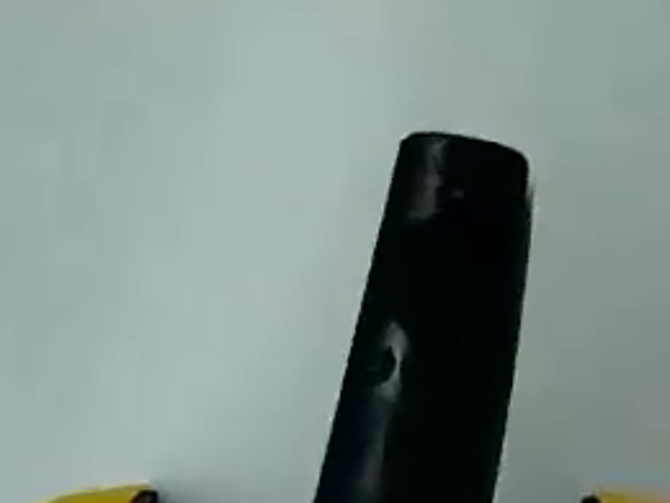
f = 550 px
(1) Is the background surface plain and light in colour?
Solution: Yes, it is.
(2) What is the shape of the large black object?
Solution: Elongated and slightly tapered, roughly cylindrical
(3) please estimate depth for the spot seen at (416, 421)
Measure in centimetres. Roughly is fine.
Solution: 12 cm.
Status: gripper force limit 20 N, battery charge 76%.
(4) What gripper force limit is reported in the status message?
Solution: 20 N
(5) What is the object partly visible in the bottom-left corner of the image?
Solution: It appears to be the tip of one of the gripper's yellow fingers.
